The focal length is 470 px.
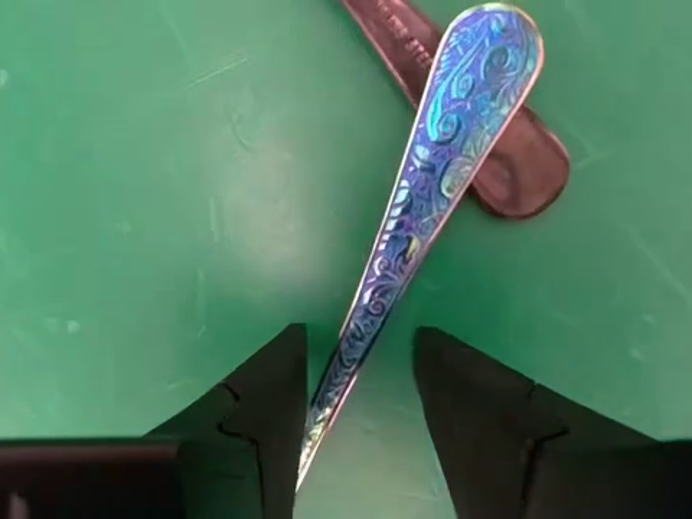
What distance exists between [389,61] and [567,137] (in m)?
0.038

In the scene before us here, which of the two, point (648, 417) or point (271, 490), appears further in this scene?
point (648, 417)

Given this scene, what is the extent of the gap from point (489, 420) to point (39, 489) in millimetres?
58

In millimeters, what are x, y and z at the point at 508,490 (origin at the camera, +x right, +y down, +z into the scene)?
(23, 33, 67)

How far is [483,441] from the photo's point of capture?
0.241ft

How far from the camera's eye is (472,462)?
7.8 centimetres

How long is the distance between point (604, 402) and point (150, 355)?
9.8 centimetres

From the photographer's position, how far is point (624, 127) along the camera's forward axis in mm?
92

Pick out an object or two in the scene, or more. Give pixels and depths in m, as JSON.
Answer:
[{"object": "dark handle", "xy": [526, 166], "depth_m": 0.092}, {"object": "iridescent blue fork handle", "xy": [431, 202], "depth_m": 0.090}]

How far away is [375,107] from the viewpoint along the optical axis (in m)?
0.095

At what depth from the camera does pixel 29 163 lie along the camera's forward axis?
0.329 ft

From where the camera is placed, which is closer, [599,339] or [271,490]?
[271,490]

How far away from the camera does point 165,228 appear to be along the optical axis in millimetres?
100

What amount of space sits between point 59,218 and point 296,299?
0.057 metres

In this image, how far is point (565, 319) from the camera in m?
0.097

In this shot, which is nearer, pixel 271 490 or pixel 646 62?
pixel 271 490

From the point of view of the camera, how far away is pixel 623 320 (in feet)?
0.316

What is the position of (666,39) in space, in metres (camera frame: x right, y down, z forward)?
(0.060, -0.041, 0.090)
